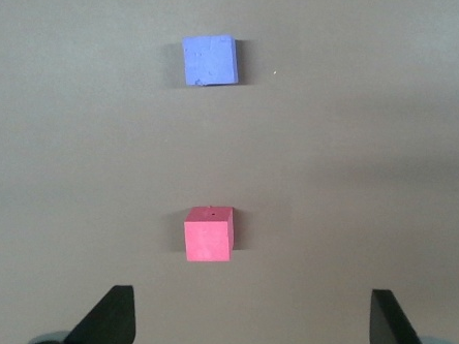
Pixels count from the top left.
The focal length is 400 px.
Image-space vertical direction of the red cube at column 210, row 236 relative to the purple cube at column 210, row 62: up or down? down
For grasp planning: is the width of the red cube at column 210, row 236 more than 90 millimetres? No
